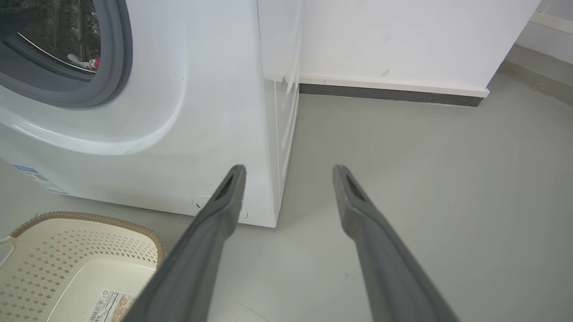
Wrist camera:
How far into the scene is point (426, 150), counting from the camera? Use centimeters. Reply in plain English.
Roughly 67.5 centimetres.
How far into the scene is point (327, 84), counting from the camera? Use centimeters. Reply in plain English.
Roughly 85.2 centimetres.
How far into the scene is point (125, 54), counting from the camera? Use centimeters. Reply in plain English.
Roughly 23.9 centimetres.
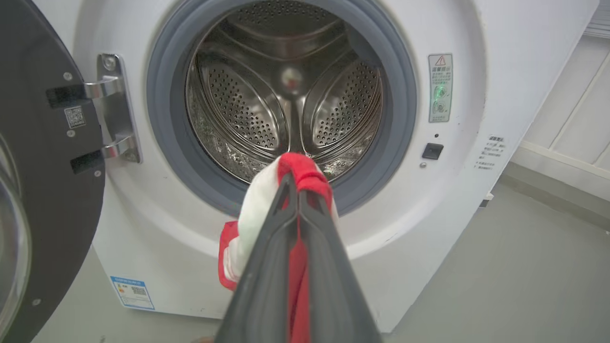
How far into the scene is point (529, 73), counting from the camera? Use centimeters. Reply in plain English.
Roughly 24.6 centimetres.
How far into the scene is point (44, 173), counting from the camera? Use centimeters. Reply in plain English.
Roughly 21.9 centimetres.
How far into the scene is point (440, 146), counting from the camera? Use centimeters. Reply in plain English.
Roughly 31.2 centimetres.
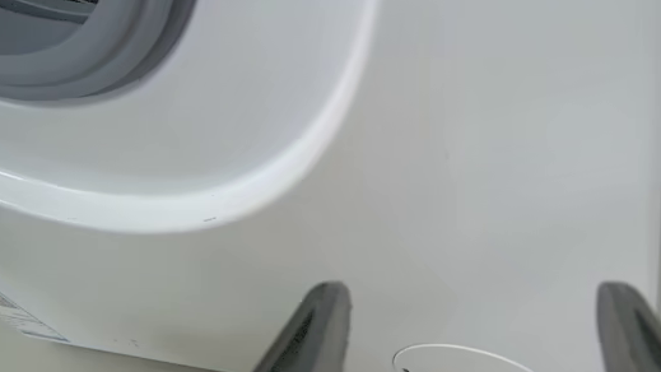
How far into the scene is point (75, 10), counting from the camera? Use centimeters. Reply in plain English.
Roughly 40.9 centimetres.
How far into the scene is point (326, 22), counting from the camera? Use centimeters. Reply in plain English.
Roughly 24.8 centimetres.
How far into the scene is point (587, 215), counting from the camera? Use centimeters. Reply in plain English.
Roughly 24.0 centimetres.
